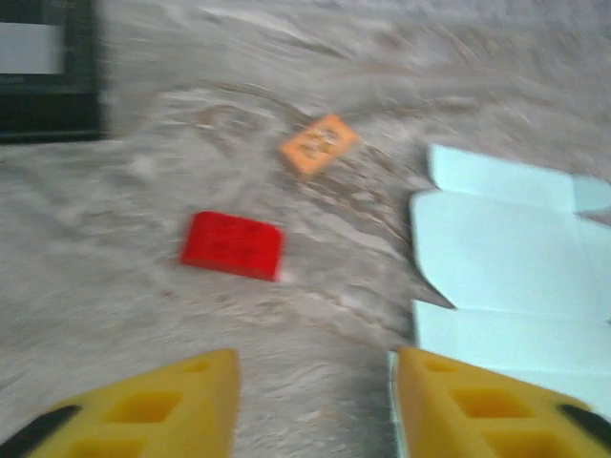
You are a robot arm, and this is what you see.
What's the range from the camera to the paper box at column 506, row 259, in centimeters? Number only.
30.4

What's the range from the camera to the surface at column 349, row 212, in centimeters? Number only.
28.3

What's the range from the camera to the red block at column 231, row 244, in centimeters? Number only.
22.7

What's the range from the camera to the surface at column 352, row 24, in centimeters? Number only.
37.8

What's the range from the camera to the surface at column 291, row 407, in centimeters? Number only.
21.6

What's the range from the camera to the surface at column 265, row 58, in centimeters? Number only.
32.6

